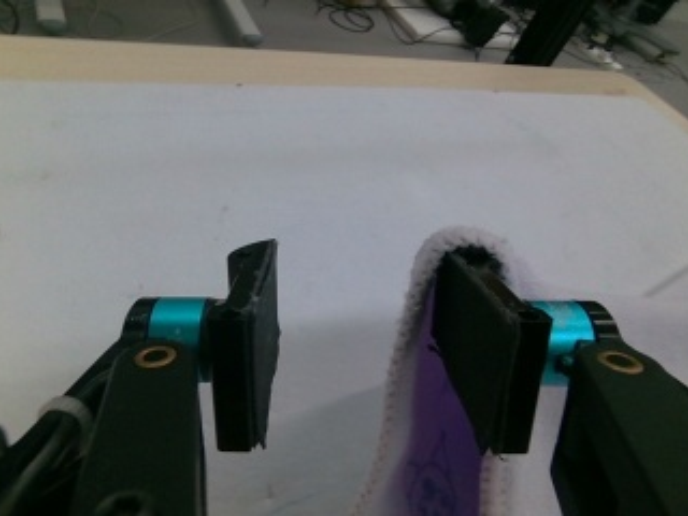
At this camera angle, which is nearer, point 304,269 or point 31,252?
point 31,252

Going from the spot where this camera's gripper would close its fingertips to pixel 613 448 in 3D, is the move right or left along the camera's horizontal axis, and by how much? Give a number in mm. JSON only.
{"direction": "right", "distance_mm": 31}

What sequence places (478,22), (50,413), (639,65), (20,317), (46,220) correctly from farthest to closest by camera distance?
1. (639,65)
2. (478,22)
3. (46,220)
4. (20,317)
5. (50,413)

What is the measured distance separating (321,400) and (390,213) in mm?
104

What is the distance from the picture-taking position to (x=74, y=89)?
0.211m

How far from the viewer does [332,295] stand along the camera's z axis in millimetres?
185

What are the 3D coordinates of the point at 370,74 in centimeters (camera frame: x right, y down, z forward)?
(1.9, -13.5, 34.5)

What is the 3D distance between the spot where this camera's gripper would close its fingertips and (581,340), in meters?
0.051

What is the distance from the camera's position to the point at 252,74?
293 millimetres

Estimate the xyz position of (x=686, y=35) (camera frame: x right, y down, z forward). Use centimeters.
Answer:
(250.4, -163.2, 358.1)

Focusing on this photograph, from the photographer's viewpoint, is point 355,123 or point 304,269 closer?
point 304,269

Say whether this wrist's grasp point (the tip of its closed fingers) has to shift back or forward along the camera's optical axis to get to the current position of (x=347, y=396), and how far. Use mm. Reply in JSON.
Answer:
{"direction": "forward", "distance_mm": 46}

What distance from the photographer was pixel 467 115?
31.9 centimetres

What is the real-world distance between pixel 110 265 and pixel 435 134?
0.204m

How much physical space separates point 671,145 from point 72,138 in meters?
0.438

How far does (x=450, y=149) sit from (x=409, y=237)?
8.9 centimetres

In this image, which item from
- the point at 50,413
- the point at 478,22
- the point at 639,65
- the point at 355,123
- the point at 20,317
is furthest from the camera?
the point at 639,65

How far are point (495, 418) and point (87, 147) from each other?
7.49 inches

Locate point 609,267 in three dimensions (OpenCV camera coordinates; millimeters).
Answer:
(141, 5, 258)

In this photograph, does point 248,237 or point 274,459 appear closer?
point 274,459

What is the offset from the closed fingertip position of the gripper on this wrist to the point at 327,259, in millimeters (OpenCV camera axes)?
(-9, -7, 82)

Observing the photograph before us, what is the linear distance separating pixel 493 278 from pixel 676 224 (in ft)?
0.957

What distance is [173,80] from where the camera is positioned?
0.786 feet

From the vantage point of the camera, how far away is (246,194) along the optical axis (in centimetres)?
20.4

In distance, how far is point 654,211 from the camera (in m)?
0.316

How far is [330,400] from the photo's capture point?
0.512 ft

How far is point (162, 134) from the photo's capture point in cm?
21.1
